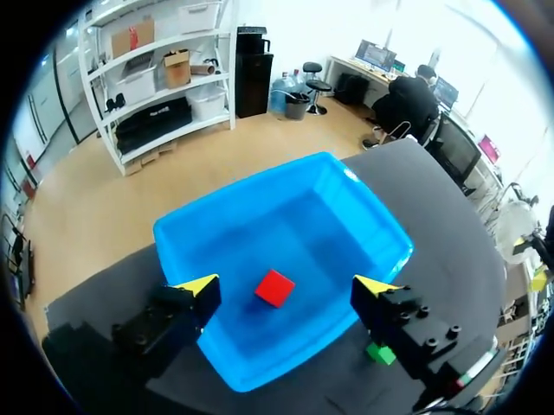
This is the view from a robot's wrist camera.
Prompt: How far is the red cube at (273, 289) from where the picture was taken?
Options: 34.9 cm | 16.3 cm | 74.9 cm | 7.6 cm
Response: 16.3 cm

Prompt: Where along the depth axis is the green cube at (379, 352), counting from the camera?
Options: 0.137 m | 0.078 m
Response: 0.137 m

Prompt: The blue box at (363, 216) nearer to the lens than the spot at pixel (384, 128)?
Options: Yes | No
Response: Yes

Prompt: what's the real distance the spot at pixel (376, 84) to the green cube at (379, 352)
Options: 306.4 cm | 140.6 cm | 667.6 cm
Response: 306.4 cm

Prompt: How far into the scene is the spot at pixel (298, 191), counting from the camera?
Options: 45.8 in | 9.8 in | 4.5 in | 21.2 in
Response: 9.8 in

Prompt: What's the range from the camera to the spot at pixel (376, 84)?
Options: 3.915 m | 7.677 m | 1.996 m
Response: 1.996 m

